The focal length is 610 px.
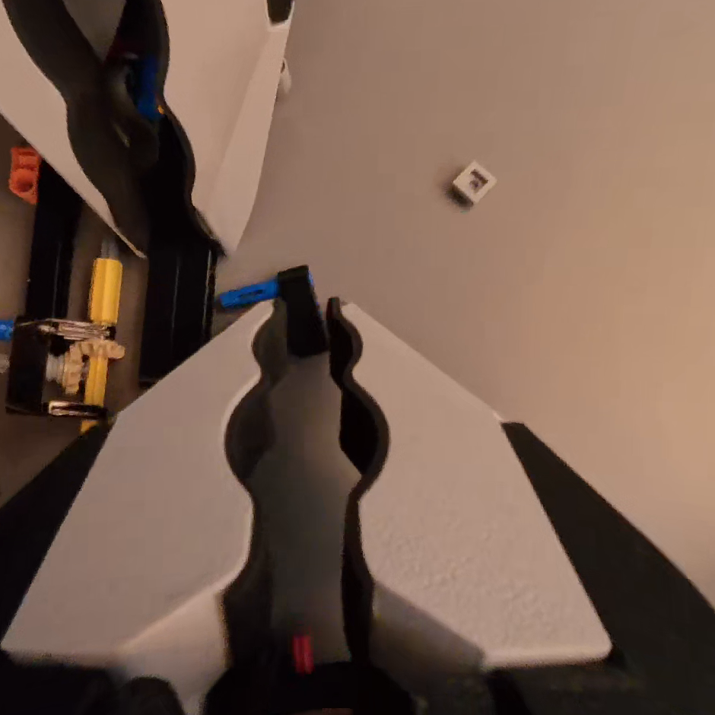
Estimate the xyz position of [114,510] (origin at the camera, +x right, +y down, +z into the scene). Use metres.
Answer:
(-0.032, 0.020, 0.077)

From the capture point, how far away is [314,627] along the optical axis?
0.15 m

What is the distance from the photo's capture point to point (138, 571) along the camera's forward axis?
6.9 centimetres

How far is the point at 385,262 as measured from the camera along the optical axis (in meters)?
0.17

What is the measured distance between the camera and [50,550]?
70mm

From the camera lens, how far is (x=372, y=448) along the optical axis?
10.1 cm

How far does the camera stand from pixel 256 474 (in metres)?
0.16

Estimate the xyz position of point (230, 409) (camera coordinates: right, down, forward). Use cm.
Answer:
(-2.1, 0.9, 9.5)

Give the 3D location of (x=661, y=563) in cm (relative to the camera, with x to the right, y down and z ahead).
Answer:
(3.6, 2.5, 7.6)

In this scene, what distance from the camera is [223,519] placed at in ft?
0.25

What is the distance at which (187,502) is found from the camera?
7.9 centimetres

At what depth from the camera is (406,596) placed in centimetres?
6.9
